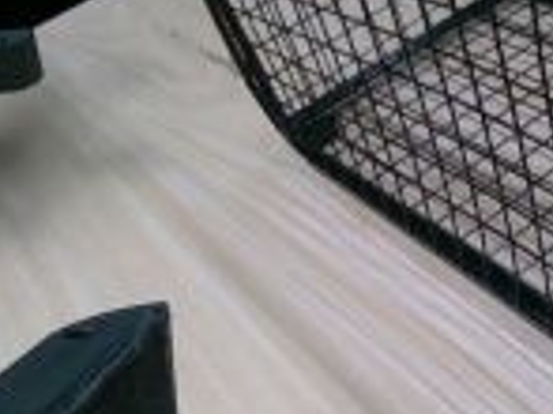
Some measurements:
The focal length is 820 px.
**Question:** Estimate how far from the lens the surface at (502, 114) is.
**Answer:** about 30 cm

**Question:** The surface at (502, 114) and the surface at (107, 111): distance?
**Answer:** about 21 cm

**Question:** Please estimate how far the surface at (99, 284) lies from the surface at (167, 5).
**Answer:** about 24 cm

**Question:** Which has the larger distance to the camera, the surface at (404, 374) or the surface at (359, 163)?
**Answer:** the surface at (359, 163)

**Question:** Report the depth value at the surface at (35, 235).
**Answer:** about 36 cm

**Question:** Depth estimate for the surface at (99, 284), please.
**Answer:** about 31 cm

